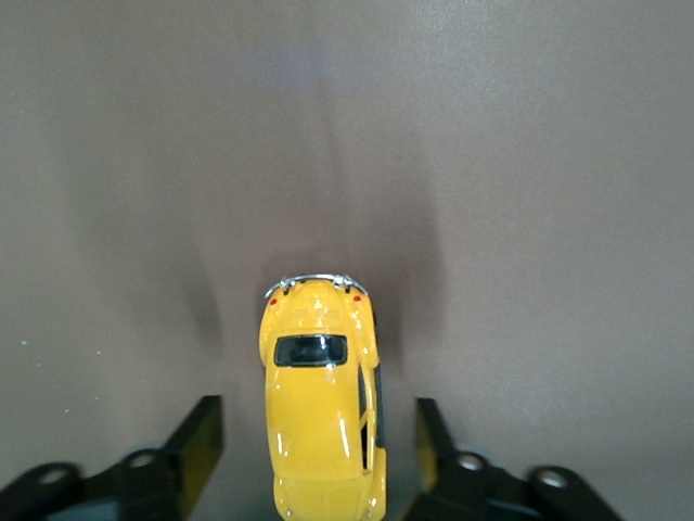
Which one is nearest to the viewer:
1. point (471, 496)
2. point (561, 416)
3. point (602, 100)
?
point (471, 496)

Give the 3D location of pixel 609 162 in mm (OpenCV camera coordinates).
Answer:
(99, -38, 158)

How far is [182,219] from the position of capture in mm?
173

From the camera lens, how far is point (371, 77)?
6.26 inches

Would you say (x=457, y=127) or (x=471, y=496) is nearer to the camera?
(x=471, y=496)

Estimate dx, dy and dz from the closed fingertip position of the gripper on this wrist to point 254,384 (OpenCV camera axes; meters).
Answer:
(-0.031, -0.006, 0.020)

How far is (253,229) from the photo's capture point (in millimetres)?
172

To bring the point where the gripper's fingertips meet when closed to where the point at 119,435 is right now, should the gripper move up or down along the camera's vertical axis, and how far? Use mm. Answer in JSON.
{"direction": "down", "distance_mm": 20}

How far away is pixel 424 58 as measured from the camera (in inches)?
6.17

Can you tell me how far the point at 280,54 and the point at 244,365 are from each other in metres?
0.13

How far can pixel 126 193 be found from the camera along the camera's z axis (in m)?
0.17

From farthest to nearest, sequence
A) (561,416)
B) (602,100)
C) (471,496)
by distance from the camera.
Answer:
(561,416)
(602,100)
(471,496)

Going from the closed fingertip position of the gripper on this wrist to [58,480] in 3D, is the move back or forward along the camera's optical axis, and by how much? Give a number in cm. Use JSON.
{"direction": "back", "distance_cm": 6.2}

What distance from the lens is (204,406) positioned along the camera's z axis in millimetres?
143

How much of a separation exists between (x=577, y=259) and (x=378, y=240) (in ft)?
0.26

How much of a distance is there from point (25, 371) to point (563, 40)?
0.868ft

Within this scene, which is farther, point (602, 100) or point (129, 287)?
point (129, 287)

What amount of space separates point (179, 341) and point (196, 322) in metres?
0.01

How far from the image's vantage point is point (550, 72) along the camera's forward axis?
6.08 inches

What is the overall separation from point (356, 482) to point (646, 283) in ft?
0.45

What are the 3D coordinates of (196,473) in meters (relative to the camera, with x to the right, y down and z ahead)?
(-0.047, 0.065, 0.128)

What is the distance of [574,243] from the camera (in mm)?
164

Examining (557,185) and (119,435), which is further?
(119,435)

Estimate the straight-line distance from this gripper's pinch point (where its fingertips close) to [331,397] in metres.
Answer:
0.02

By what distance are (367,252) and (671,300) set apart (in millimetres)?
122

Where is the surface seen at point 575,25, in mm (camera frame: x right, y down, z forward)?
(82, -86, 151)

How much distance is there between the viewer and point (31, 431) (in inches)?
7.68
